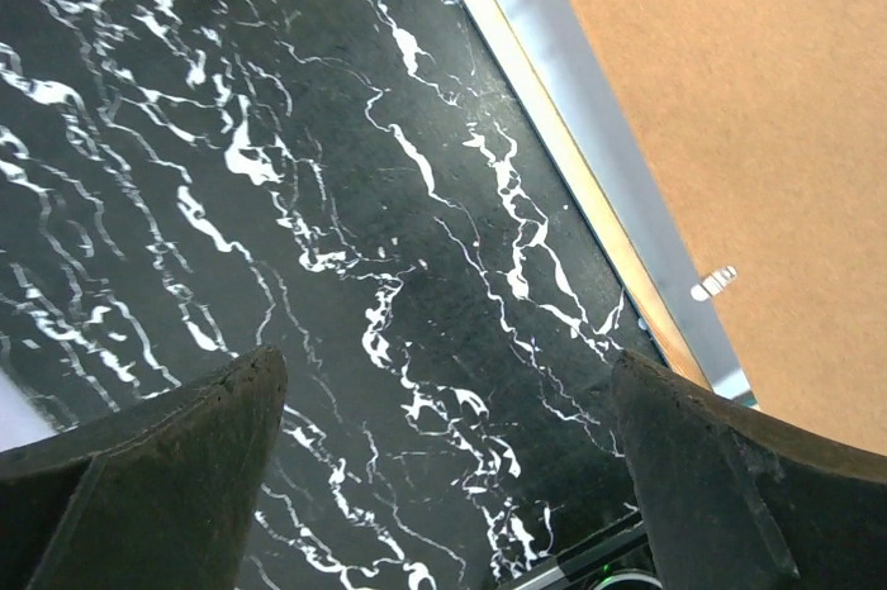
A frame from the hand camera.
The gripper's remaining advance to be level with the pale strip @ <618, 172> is 186 millimetres.
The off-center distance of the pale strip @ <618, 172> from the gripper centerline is 102 millimetres to the right.
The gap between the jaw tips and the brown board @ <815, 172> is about 175 millimetres.
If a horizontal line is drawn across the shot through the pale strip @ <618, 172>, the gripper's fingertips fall below it.
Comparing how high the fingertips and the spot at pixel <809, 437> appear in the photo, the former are higher.
